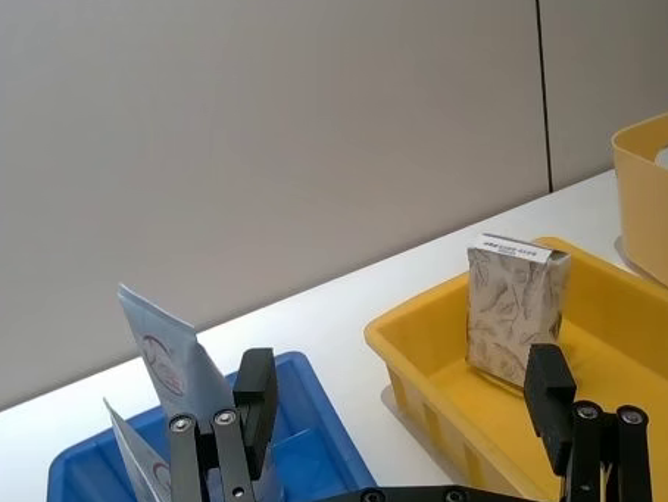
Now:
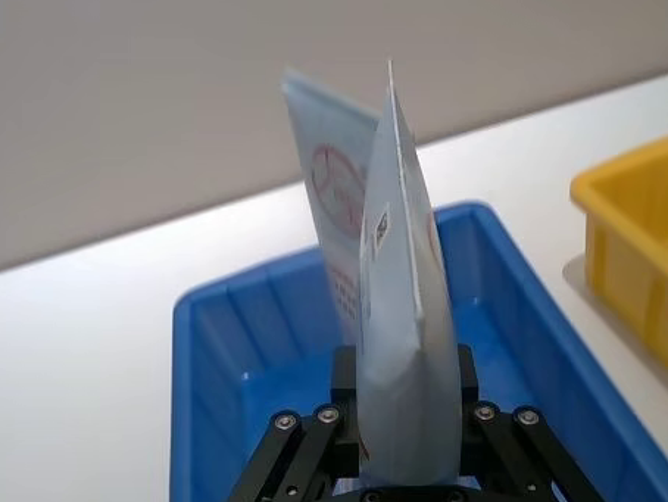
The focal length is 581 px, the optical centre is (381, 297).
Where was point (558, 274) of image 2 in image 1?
[376, 399]
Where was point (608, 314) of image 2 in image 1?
[413, 425]
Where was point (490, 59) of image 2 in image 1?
[322, 229]
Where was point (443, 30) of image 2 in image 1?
[278, 213]
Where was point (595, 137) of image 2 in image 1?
[415, 280]
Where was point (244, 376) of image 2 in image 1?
out of view
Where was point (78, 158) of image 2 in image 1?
out of view
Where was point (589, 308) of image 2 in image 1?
[399, 422]
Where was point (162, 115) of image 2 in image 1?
[44, 302]
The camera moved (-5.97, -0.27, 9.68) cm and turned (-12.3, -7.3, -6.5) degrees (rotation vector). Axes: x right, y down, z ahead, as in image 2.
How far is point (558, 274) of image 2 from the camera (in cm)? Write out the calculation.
In image 1: (376, 399)
Lens distortion: small
With the camera's turn undone = (376, 399) rotated by (12.3, 7.3, 6.5) degrees = (446, 277)
Disparity in x = 446 - 558 = -112 px
Pixels from centre = 446 - 381 = 65 px
Depth = (focal length · move right - pixels from centre · move ahead) / disparity = (581 · (-5.97) - 65 · 9.68) / (-112) = (-3468.57 - 629.2) / (-112) = -4097.77 / (-112) = 36.6 cm
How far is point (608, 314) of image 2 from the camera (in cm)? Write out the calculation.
In image 1: (413, 425)
Lens distortion: small
With the camera's turn undone = (413, 425) rotated by (12.3, 7.3, 6.5) degrees = (479, 306)
Disparity in x = 479 - 608 = -129 px
Pixels from centre = 479 - 381 = 98 px
Depth = (focal length · move right - pixels from centre · move ahead) / disparity = (581 · (-5.97) - 98 · 9.68) / (-129) = (-3468.57 - 948.64) / (-129) = -4417.21 / (-129) = 34.2 cm
